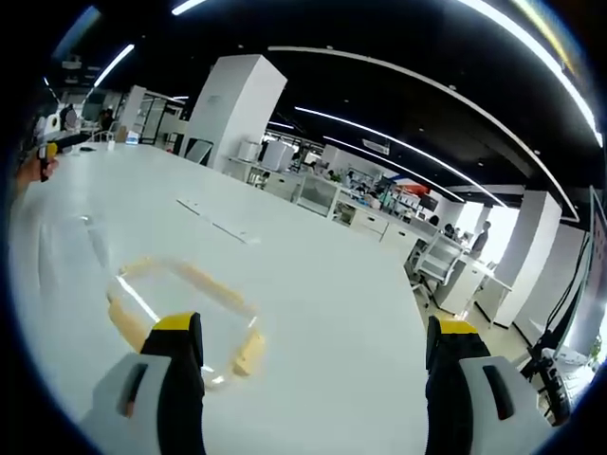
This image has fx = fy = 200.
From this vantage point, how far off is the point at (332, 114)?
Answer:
That's 5.33 m.
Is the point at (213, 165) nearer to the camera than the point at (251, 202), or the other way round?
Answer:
The point at (251, 202) is closer.
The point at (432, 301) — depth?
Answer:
About 2.48 m.
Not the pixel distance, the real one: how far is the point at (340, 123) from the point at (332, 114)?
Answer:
Looks like 0.43 m.
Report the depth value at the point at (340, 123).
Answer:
5.29 m.
